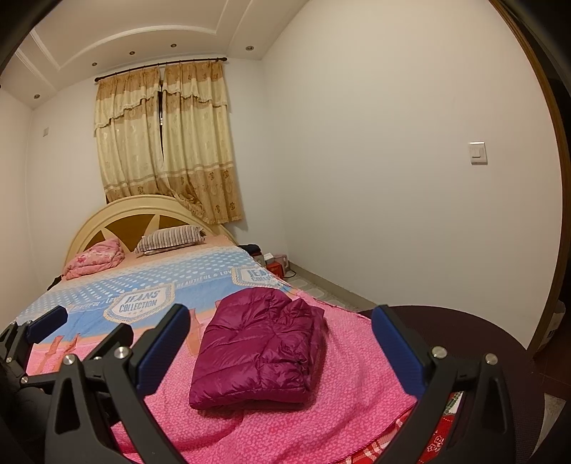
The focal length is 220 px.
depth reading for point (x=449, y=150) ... 0.7 m
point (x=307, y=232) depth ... 1.9 m
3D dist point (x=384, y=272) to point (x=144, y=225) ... 2.0 m
